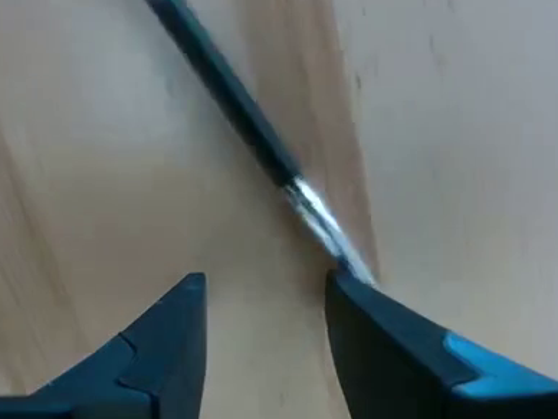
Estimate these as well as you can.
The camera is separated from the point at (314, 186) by 10.9 cm.
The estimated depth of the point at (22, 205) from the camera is 10.5 cm.
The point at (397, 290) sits 11.8 cm from the camera.
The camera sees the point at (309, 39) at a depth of 10.1 cm.
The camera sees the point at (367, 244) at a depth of 11.4 cm.
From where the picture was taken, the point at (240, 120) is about 10.1 cm away.
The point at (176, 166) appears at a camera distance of 10.6 cm.
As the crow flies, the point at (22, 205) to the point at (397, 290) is 9.3 cm.
